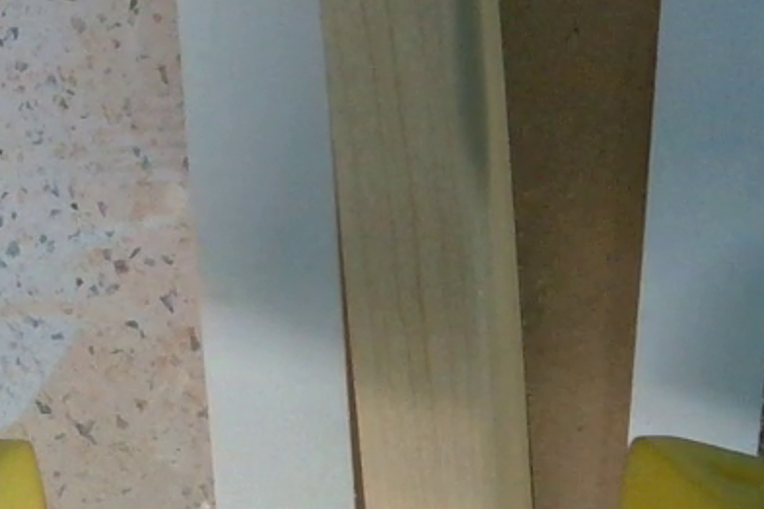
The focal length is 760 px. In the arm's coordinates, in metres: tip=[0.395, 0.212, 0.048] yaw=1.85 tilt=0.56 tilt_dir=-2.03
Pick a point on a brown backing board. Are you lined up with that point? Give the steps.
Brown backing board: at (578, 109)
Spot straight below the gripper: (365, 440)
Gap right in the image: about 0.024 m
Gap up in the image: about 0.045 m
Image right, in the arm's axes = (cos(yaw), sin(yaw)) = (cos(1.85), sin(1.85)) = (-0.276, 0.961)
Image up, in the arm's axes = (-sin(yaw), cos(yaw)) = (-0.961, -0.276)
Move = gap right * image right + gap up * image up = 0.024 * (-0.276, 0.961) + 0.045 * (-0.961, -0.276) = (-0.050, 0.011) m
New position = tip + move = (0.395, 0.212) + (-0.050, 0.011) = (0.345, 0.223) m
Distance to move = sqrt((-0.050)^2 + 0.011^2) = 0.051 m
Lined up (within 0.02 m)? 0.051 >= 0.02, so no
